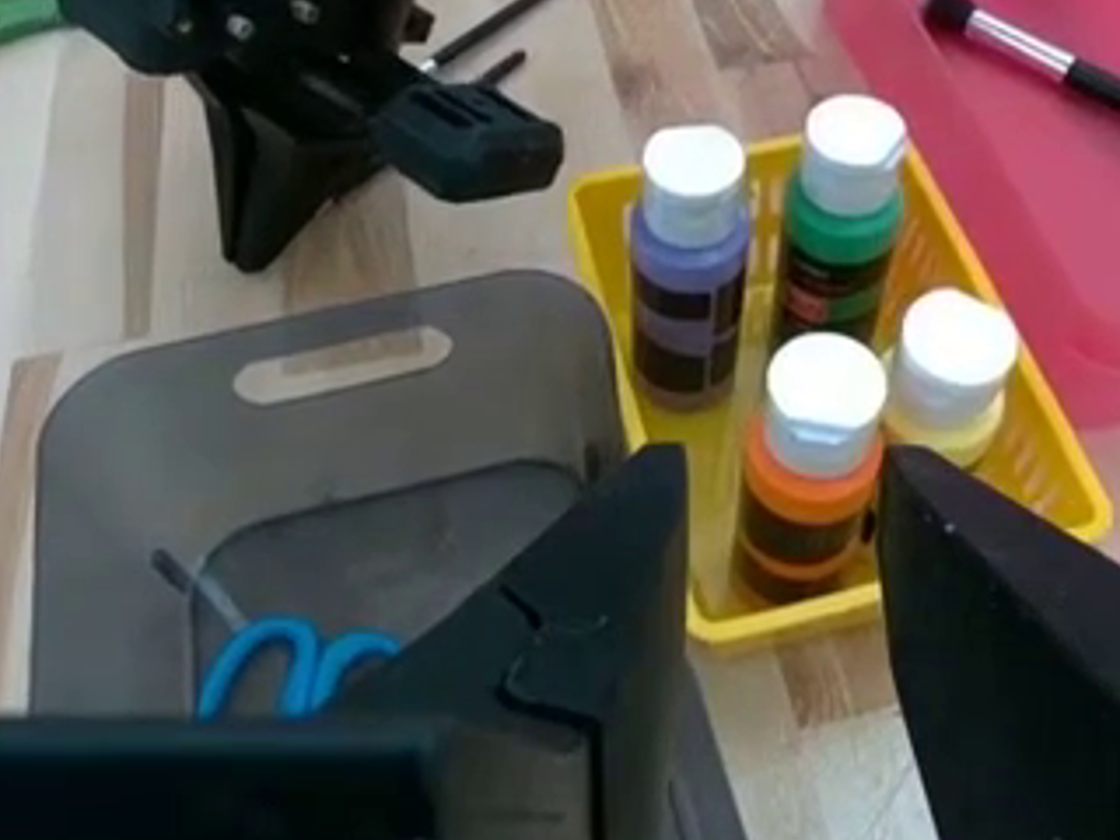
**Can you tell how far the handle near (x=1093, y=82) is from the camera? Roughly is fine. Use a full sentence.**
The z-distance from the camera to the handle near (x=1093, y=82) is 45 cm.

**Is the breadth of the white cap near (x=824, y=379) smaller than 1 cm?**
no

